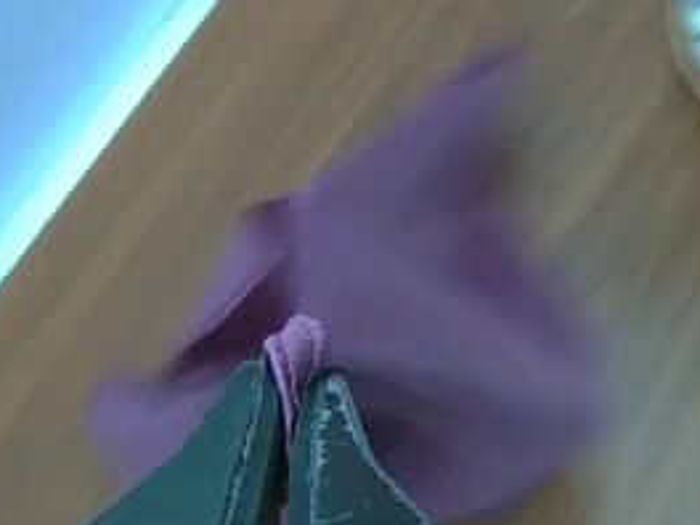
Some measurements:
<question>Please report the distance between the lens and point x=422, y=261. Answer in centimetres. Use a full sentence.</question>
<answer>Seen from the camera, point x=422, y=261 lies at a depth of 57.5cm.</answer>
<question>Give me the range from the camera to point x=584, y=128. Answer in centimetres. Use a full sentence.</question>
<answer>Point x=584, y=128 appears at a camera distance of 60.3cm.</answer>
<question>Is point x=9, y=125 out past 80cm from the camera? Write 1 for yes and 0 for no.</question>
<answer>0</answer>
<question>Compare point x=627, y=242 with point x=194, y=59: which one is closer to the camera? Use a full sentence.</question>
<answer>Of point x=627, y=242 and point x=194, y=59, the lower depth value goes to point x=627, y=242.</answer>
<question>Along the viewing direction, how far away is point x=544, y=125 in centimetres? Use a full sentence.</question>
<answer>The camera sees point x=544, y=125 at a depth of 60.9cm.</answer>
